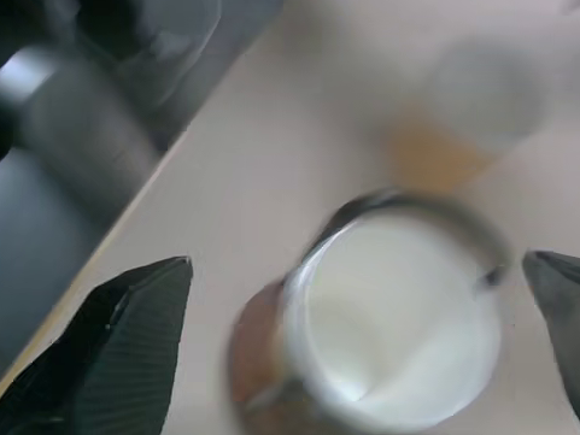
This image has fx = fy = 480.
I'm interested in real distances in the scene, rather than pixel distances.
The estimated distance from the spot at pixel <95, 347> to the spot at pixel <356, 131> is 28.5 cm.
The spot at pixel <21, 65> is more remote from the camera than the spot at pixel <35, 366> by 32.4 cm.
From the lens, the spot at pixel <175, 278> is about 9.3 cm away.
